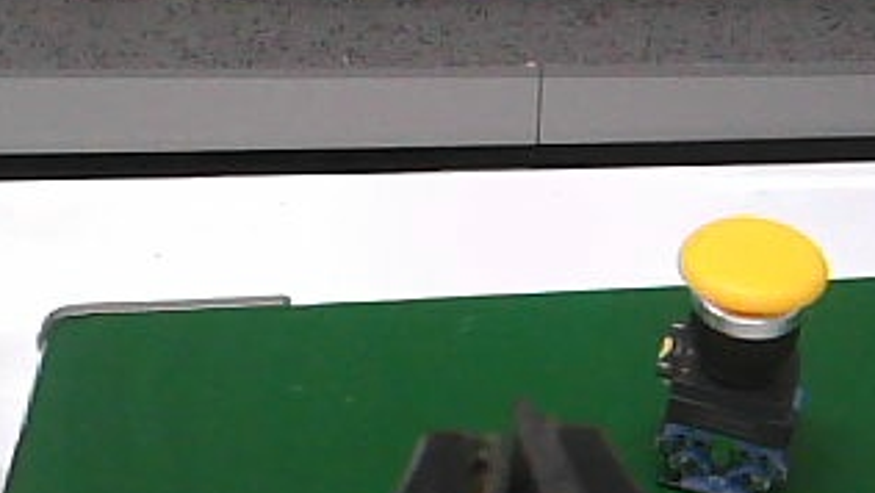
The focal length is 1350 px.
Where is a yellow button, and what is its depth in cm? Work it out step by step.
Pixel: (751, 267)
Edge pixels: (682, 267), (826, 267)
Size in pixels = 826 − 682 = 144 px
Actual size ≈ 3.7 cm
Distance from the camera = focal length × actual size ÷ size in pixels = 1350 × 3.7 ÷ 144 = 34.7 cm
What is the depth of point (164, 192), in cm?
62.5
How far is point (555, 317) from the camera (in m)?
0.447
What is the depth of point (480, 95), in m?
0.629
